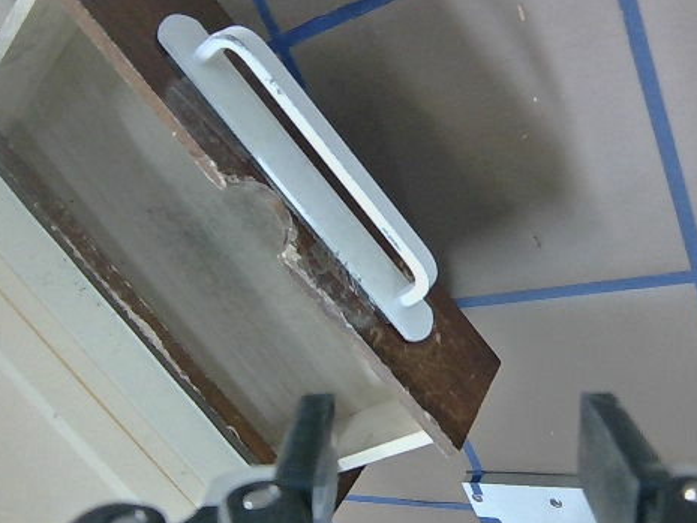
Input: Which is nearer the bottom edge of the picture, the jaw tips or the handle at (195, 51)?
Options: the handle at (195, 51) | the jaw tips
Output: the jaw tips
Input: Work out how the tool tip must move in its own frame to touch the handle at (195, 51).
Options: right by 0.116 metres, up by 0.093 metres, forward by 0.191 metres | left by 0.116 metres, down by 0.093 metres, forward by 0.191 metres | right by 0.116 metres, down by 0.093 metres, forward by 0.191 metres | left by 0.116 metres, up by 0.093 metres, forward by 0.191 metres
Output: left by 0.116 metres, up by 0.093 metres, forward by 0.191 metres
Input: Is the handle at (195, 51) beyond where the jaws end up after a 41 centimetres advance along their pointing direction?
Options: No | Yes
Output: No
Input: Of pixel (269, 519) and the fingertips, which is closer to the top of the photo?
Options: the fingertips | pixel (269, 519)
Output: the fingertips
